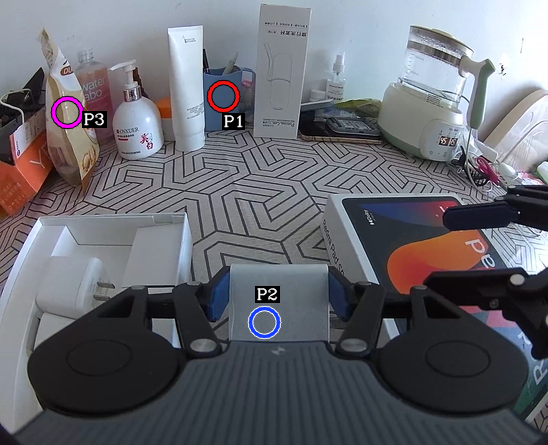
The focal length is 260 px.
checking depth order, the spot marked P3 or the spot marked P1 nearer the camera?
spot marked P3
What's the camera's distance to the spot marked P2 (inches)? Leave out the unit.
5
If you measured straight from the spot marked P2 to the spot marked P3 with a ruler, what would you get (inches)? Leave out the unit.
12
